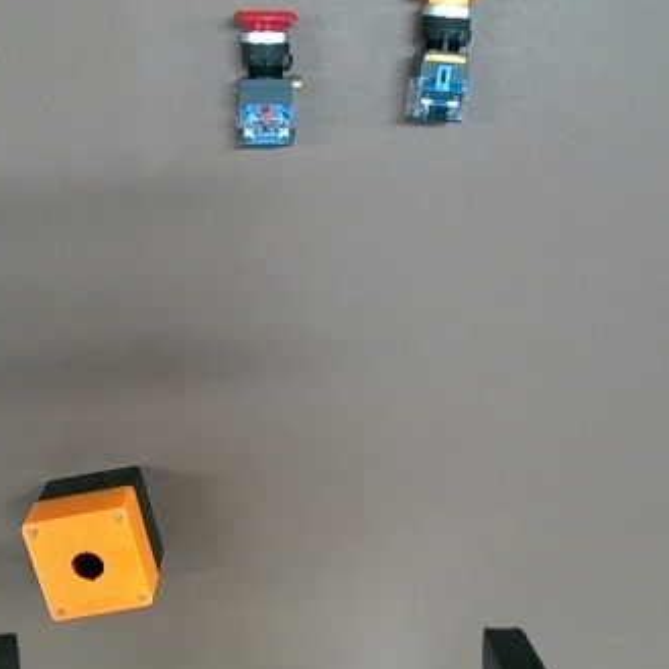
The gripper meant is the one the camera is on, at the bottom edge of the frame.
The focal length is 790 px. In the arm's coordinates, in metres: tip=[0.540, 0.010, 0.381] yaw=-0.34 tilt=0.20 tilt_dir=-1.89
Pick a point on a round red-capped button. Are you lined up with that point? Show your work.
Round red-capped button: at (251, 19)
Going straight down, the gripper lands at: (278, 272)
Gap right in the image ≈ -0.014 m
Gap up in the image ≈ 0.155 m
Image right, in the arm's axes = (cos(yaw), sin(yaw)) = (cos(-0.34), sin(-0.34)) = (0.943, -0.333)
Image up, in the arm's axes = (-sin(yaw), cos(yaw)) = (0.333, 0.943)
Move = gap right * image right + gap up * image up = -0.014 * (0.943, -0.333) + 0.155 * (0.333, 0.943) = (0.038, 0.151) m
Target = tip + move = (0.540, 0.010) + (0.038, 0.151) = (0.578, 0.161) m
Length of the move = sqrt(0.038^2 + 0.151^2) = 0.156 m
Lined up (within 0.02 m)? 0.156 >= 0.02, so no
